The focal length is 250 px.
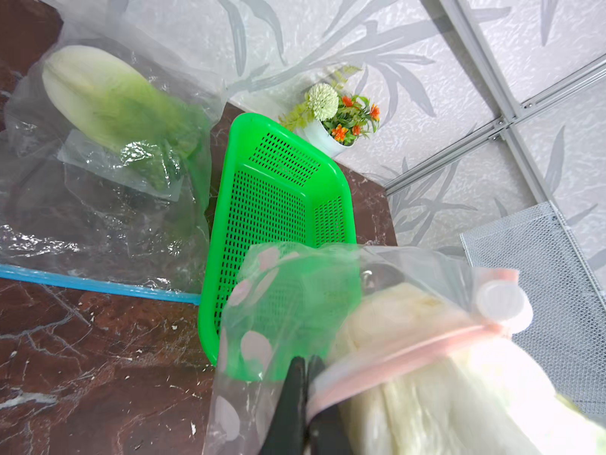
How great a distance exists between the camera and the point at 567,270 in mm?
518

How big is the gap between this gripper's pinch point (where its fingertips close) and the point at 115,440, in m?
0.305

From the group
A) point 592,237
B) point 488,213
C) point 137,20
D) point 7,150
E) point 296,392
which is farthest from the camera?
point 488,213

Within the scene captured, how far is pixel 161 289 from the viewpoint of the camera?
13.36 inches

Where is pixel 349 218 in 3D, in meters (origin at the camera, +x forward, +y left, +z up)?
(0.504, -0.093, 0.017)

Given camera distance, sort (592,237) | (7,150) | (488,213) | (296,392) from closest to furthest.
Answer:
(296,392) < (7,150) < (592,237) < (488,213)

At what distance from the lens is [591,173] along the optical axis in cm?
53.6

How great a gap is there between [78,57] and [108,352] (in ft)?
1.043

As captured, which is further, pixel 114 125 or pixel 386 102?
pixel 386 102

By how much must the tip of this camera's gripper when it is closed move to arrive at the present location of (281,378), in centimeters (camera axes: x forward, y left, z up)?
(0.8, 1.1, -0.7)

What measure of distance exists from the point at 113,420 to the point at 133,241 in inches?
7.29

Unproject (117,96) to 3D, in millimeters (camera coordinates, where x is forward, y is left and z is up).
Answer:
(306, 218, 145)

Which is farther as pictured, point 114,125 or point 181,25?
point 181,25

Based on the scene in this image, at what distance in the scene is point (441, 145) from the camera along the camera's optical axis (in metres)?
0.763

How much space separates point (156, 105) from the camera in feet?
1.060

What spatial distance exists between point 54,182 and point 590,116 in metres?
0.989

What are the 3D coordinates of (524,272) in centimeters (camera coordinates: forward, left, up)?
(58.4, -52.0, -9.8)

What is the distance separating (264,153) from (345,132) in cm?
18.1

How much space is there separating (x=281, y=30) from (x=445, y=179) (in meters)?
0.610

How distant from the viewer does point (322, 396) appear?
0.240ft

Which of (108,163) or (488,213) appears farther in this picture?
(488,213)

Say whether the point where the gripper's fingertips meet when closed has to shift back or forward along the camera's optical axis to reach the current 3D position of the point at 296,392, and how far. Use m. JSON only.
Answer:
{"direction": "back", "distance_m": 0.020}

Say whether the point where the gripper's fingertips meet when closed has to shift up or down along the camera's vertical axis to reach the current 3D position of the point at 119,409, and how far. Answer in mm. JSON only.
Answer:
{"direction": "down", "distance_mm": 132}

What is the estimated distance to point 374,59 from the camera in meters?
0.524

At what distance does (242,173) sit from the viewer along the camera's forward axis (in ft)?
1.614

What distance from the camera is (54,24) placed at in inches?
14.64

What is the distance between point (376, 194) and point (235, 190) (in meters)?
0.511
